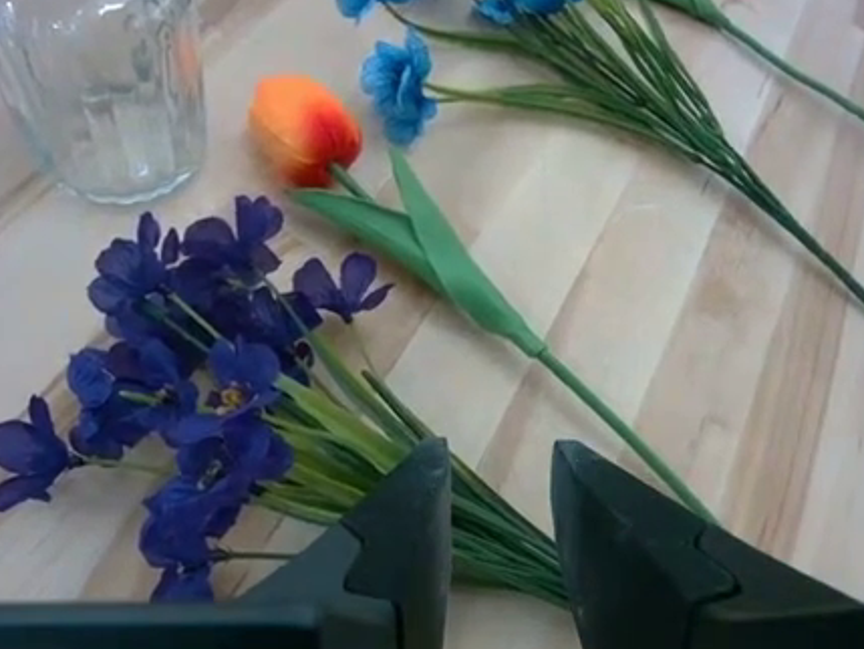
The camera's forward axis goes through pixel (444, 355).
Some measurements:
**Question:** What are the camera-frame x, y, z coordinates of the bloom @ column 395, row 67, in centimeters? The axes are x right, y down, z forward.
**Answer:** (-2.0, -11.6, 26.3)

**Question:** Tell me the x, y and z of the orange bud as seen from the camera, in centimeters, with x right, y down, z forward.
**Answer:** (-4.9, -7.9, 23.4)

